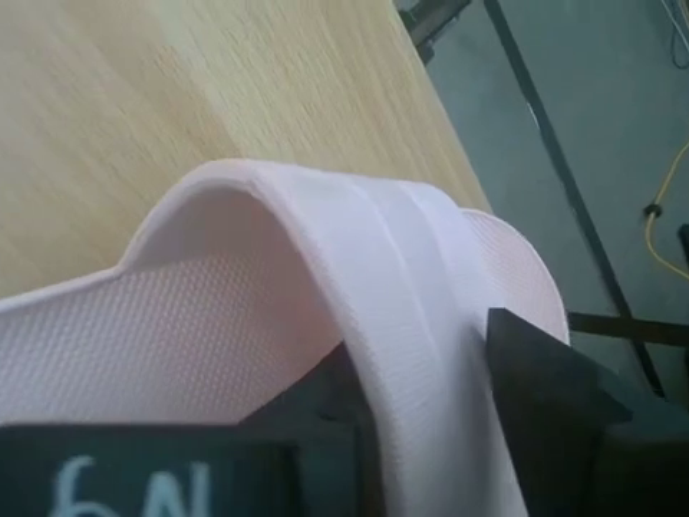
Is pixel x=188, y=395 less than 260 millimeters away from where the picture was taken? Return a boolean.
True
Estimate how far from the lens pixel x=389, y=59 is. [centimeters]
17 centimeters.
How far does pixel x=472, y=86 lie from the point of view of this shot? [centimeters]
146 centimeters.
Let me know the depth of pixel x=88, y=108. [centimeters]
13 centimeters.
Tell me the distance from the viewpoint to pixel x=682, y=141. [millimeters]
2182 millimeters.
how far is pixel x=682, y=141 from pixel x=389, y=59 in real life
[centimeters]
266 centimeters.
